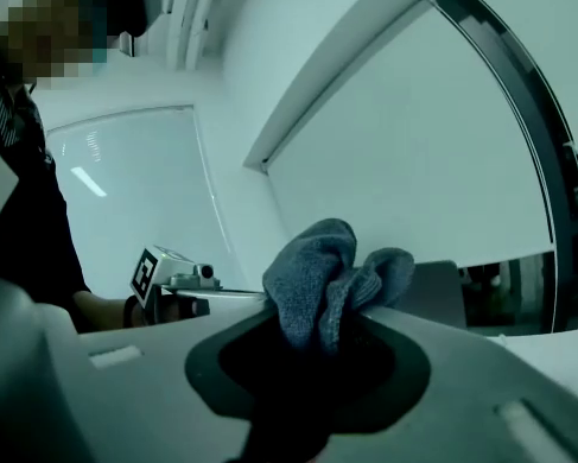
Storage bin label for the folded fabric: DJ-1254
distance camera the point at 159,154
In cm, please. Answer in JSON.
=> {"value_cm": 104.5}
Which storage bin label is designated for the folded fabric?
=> The designated storage bin label is DJ-1254.
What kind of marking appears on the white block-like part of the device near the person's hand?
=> A black-and-white square fiducial marker
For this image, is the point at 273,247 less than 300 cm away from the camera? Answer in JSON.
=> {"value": true}
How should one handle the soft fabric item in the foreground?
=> Pinch a fold and lift gently
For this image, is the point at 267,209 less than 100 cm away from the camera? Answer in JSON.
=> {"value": false}
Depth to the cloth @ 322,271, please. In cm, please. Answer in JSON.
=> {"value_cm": 9.7}
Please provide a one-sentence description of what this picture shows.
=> A wide-angle camera view shows a bunched blue-grey cloth above a pale work surface, with a person on the left beside a handheld device and white walls behind.
